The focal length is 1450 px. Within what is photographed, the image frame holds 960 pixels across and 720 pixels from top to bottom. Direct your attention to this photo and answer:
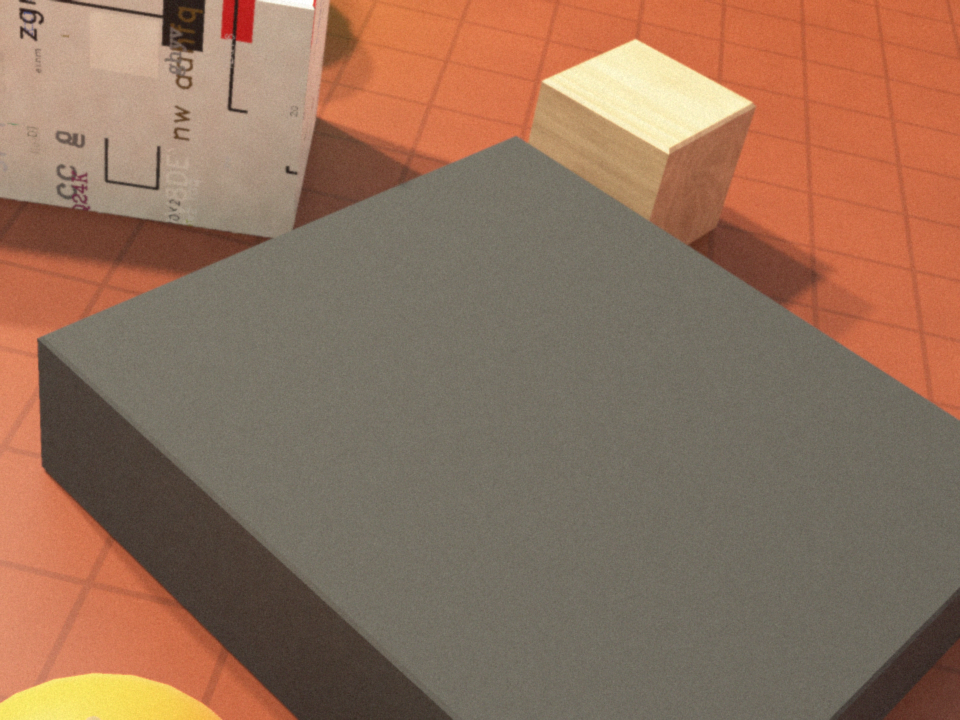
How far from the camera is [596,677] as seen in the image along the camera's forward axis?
264 millimetres

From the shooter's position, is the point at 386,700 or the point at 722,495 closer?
the point at 386,700

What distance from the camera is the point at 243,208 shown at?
41.0cm

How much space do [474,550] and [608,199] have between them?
0.448 feet

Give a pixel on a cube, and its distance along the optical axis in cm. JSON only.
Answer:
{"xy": [646, 135], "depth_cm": 40.5}

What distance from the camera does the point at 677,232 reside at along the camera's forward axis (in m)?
0.44

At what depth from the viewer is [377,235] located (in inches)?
14.07

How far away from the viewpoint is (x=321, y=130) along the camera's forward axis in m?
0.47

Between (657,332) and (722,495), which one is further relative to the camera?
(657,332)

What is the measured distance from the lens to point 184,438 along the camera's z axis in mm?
293

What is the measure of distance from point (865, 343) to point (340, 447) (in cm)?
19.3

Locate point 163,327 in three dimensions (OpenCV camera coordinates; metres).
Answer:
(-0.069, -0.007, 0.318)

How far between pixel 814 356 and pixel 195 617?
158 mm

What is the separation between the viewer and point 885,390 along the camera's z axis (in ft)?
1.13

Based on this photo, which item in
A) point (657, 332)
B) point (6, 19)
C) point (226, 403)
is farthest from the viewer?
point (6, 19)

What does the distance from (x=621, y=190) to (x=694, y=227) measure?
38mm

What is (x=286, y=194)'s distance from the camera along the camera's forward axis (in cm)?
40.6

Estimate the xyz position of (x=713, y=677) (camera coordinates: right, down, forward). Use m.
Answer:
(0.043, 0.059, 0.269)
